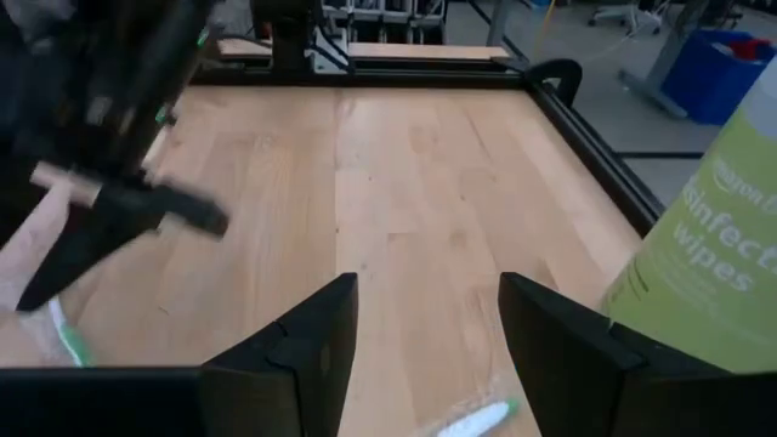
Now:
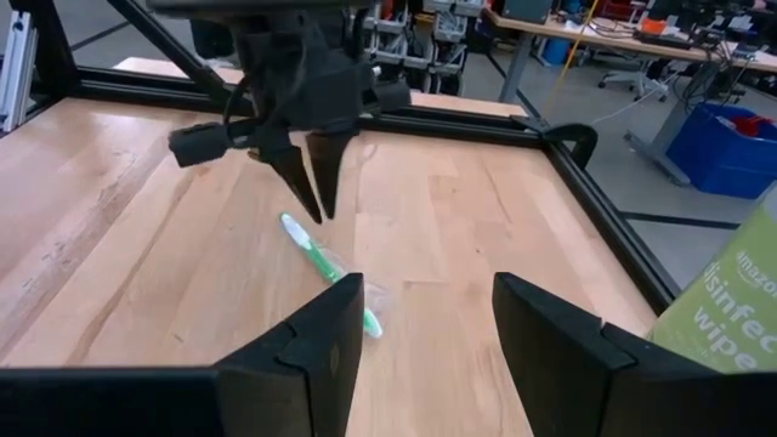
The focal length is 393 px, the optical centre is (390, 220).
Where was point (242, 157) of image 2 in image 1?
[215, 126]
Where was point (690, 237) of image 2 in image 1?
[688, 171]
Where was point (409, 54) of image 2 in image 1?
[388, 8]
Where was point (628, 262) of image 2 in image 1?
[616, 194]
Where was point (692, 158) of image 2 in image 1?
[688, 90]
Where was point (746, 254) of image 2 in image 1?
[721, 160]
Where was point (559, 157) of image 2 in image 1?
[543, 96]
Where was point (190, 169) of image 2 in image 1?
[162, 142]
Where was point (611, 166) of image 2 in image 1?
[605, 108]
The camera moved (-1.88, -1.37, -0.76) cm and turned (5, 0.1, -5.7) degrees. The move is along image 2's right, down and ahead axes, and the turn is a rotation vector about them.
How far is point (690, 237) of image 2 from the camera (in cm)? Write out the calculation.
Match in image 1: (688, 171)
Lens distortion: small
Corrected for the turn = (688, 171) rotated by (-5, -0.1, 5.7) degrees = (687, 235)
Shift in x = 687 - 690 = -3 px, too small to triangulate
Depth: about 201.8 cm
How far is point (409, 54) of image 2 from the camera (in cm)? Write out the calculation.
Match in image 1: (388, 8)
Lens distortion: small
Corrected for the turn = (388, 8) rotated by (-5, -0.1, 5.7) degrees = (406, 51)
Shift in x = 406 - 409 = -3 px, too small to triangulate
Depth: about 208.1 cm
